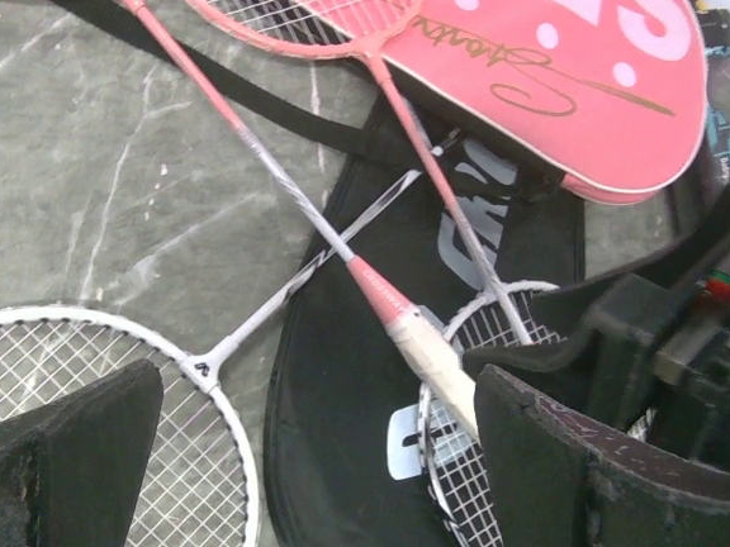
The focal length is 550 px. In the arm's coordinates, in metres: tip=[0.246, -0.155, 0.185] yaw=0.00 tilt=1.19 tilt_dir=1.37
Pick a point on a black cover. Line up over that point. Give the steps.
Black cover: at (368, 545)
Where the gripper would land: (190, 408)
Offset right in the image ≈ 0.100 m
Offset up in the image ≈ -0.073 m
Image right, in the arm's axes = (cos(yaw), sin(yaw)) = (cos(0.00), sin(0.00)) = (1.000, 0.000)
Image up, in the arm's axes = (-sin(yaw), cos(yaw)) = (0.000, 1.000)
Move = offset right × image right + offset up × image up = 0.100 × (1.000, 0.000) + (-0.073) × (0.000, 1.000) = (0.100, -0.073) m
Goal = tip + move = (0.246, -0.155) + (0.100, -0.073) = (0.346, -0.228) m
Length of the move = √(0.100² + (-0.073)²) = 0.124 m
Already lined up (within 0.02 m)? 0.124 ≥ 0.02, so no
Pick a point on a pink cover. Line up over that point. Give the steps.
Pink cover: at (576, 72)
Where the gripper would land: (190, 408)
Offset right in the image ≈ 0.246 m
Offset up in the image ≈ 0.248 m
Image right, in the arm's axes = (cos(yaw), sin(yaw)) = (cos(0.00), sin(0.00)) = (1.000, 0.000)
Image up, in the arm's axes = (-sin(yaw), cos(yaw)) = (0.000, 1.000)
Move = offset right × image right + offset up × image up = 0.246 × (1.000, 0.000) + 0.248 × (0.000, 1.000) = (0.246, 0.248) m
Goal = tip + move = (0.246, -0.155) + (0.246, 0.248) = (0.492, 0.093) m
Length of the move = √(0.246² + 0.248²) = 0.349 m
Already lined up (within 0.02 m)? 0.349 ≥ 0.02, so no
